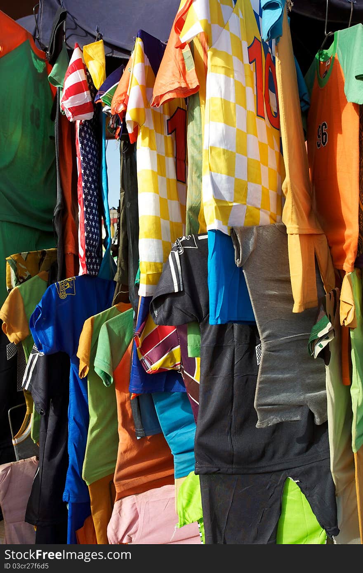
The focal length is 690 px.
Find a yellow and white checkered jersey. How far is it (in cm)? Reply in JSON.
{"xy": [157, 163], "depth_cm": 170.4}
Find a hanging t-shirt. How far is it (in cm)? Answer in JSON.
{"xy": [64, 337], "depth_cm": 186.1}
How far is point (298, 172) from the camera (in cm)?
153.2
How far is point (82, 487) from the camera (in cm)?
186.8
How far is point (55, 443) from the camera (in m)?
1.928
